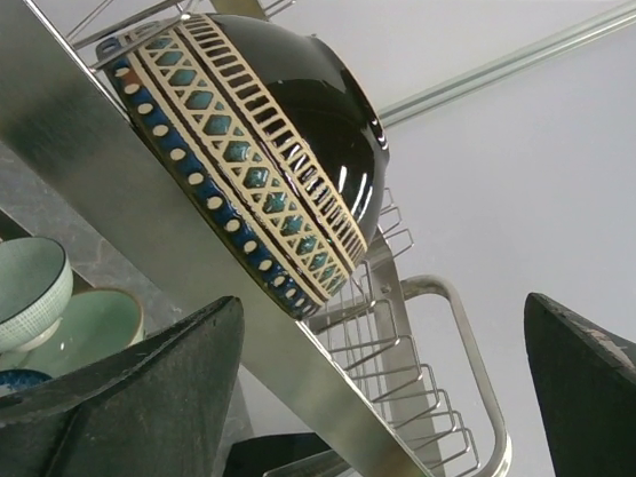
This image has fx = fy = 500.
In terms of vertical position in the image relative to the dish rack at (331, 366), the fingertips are further up.
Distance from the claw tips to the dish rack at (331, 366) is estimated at 61mm.
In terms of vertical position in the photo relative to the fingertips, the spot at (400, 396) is further down.
